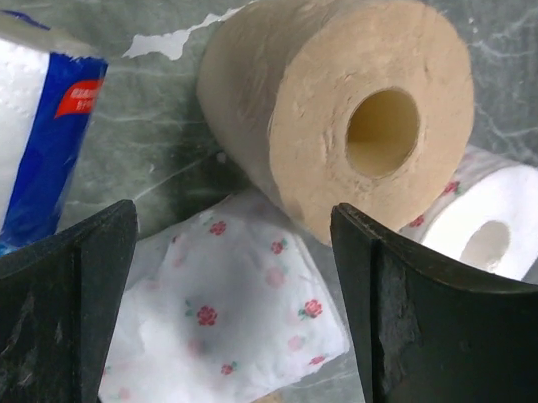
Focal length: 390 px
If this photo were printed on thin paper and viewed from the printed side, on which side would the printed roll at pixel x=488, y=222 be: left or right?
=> Right
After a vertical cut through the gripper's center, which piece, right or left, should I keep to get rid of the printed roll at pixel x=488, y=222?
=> Left
